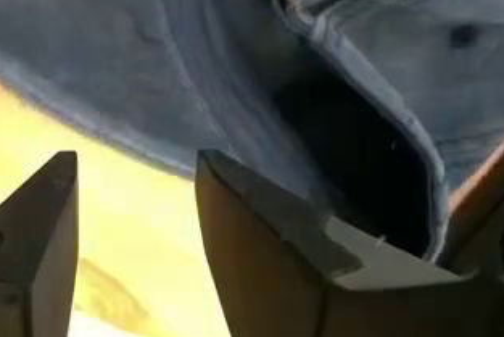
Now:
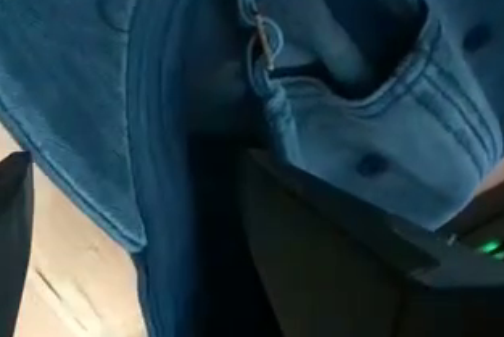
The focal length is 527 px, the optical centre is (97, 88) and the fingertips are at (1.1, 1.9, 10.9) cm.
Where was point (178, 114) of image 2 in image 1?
[251, 80]
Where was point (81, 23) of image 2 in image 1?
[135, 54]
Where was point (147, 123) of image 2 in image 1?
[224, 99]
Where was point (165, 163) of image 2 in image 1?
[257, 125]
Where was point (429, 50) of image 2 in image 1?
out of view
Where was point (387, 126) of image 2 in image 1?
out of view
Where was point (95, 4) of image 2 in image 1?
[136, 33]
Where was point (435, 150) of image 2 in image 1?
out of view
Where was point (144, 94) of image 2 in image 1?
[210, 81]
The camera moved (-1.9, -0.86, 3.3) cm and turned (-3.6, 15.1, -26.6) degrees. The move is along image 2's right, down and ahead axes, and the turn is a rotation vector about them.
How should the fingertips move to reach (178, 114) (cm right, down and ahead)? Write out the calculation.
Same point in image 1: (251, 80)
Lens distortion: small
With the camera's turn undone = (251, 80) rotated by (3.6, -15.1, 26.6) degrees = (108, 85)
Disparity in x = 108 − 178 = -70 px
Pixels from centre = 108 − 97 = 11 px
Depth = (focal length × move right − pixels from centre × move ahead) / disparity = (527 × (-1.9) − 11 × 3.3) / (-70) = (-1001.3 − 36.3) / (-70) = -1037.6 / (-70) = 14.8 cm
Right of the camera = (x − centre x) × depth / focal length = (178 − 97) × 14.8 / 527 = 2.3 cm
Down from the camera = (y − centre y) × depth / focal length = (114 − 88) × 14.8 / 527 = 0.7 cm
From the fingertips = (right, down, depth) − fingertips = (2.3, 0.7, 14.8) − (1.1, 1.9, 10.9) = (1.2, -1.2, 3.9) cm
Is that point where the fingertips would close? no
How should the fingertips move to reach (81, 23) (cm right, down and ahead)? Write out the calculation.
Same point in image 1: (135, 54)
Lens distortion: small
With the camera's turn undone = (135, 54) rotated by (3.6, -15.1, 26.6) degrees = (19, 10)
Disparity in x = 19 − 81 = -62 px
Pixels from centre = 19 − 97 = -78 px
Depth = (focal length × move right − pixels from centre × move ahead) / disparity = (527 × (-1.9) − (-78) × 3.3) / (-62) = (-1001.3 − (-257.4)) / (-62) = -743.9 / (-62) = 12.0 cm
Right of the camera = (x − centre x) × depth / focal length = (81 − 97) × 12.0 / 527 = -0.4 cm
Down from the camera = (y − centre y) × depth / focal length = (23 − 88) × 12.0 / 527 = -1.5 cm
From the fingertips = (right, down, depth) − fingertips = (-0.4, -1.5, 12.0) − (1.1, 1.9, 10.9) = (-1.5, -3.4, 1.1) cm
Is that point where the fingertips would close? no
